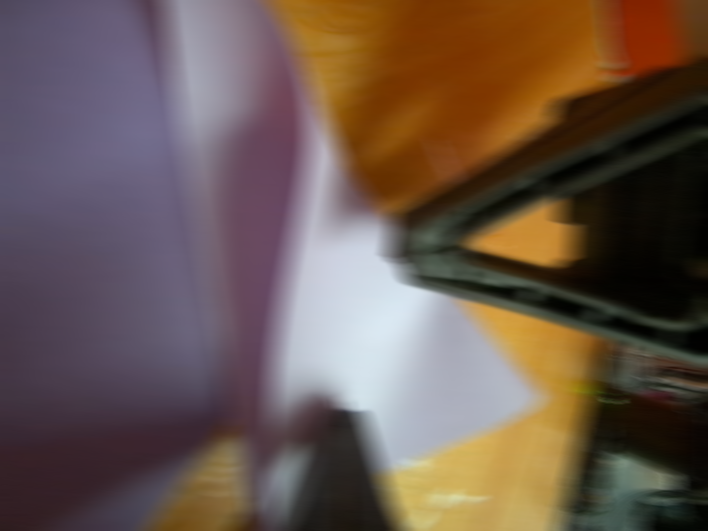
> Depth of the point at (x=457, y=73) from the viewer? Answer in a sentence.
The camera is 14.5 centimeters from the point at (x=457, y=73).
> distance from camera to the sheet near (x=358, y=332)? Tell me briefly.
About 10.3 centimeters from the camera.
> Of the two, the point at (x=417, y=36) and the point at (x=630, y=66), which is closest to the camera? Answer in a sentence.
The point at (x=417, y=36) is closer to the camera.
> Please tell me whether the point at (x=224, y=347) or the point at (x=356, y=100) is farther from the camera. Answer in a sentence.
The more distant is the point at (x=356, y=100).
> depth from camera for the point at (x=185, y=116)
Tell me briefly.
About 6.5 centimeters from the camera.
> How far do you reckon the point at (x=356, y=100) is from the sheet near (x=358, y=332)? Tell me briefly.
Roughly 7.5 centimeters in a straight line.
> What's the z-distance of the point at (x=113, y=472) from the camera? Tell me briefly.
Depth: 6.1 centimeters.
